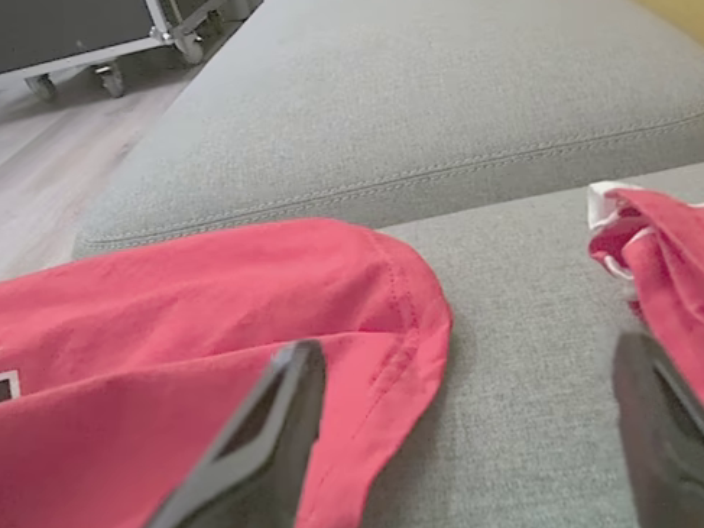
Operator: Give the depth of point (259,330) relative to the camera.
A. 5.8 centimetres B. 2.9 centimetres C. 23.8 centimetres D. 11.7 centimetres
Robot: C. 23.8 centimetres
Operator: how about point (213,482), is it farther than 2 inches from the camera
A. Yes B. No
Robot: A. Yes
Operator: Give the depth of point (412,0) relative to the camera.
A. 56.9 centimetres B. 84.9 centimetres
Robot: B. 84.9 centimetres
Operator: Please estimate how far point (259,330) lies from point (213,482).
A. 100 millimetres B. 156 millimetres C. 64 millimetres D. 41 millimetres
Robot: B. 156 millimetres
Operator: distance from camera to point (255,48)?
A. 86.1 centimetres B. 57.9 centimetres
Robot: A. 86.1 centimetres
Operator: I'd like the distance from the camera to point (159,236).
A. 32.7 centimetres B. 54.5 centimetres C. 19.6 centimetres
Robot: B. 54.5 centimetres
